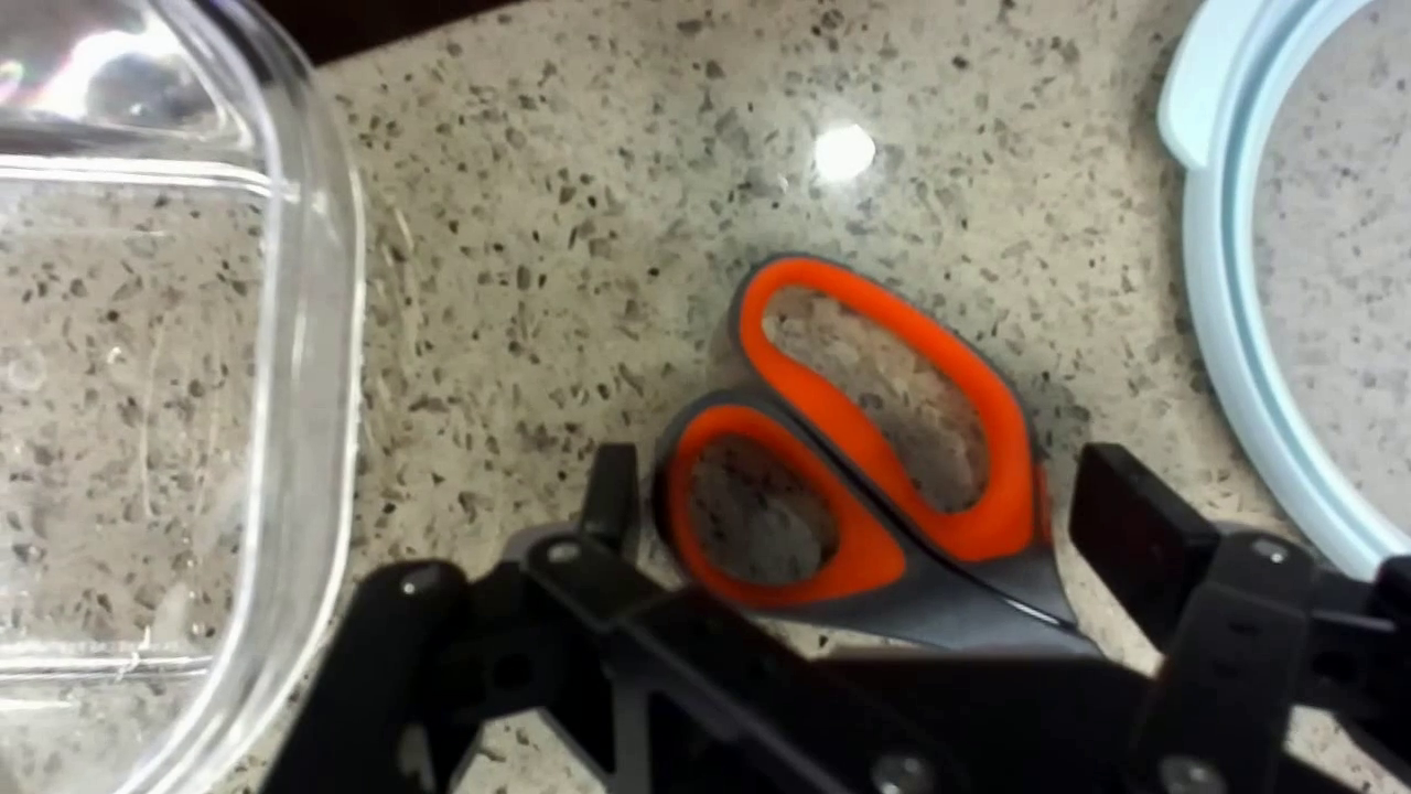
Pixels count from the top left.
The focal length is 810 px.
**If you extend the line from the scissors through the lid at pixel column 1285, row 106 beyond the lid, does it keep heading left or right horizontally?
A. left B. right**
B

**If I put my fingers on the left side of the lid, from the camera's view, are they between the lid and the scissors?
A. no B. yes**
B

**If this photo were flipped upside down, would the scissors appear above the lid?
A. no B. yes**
B

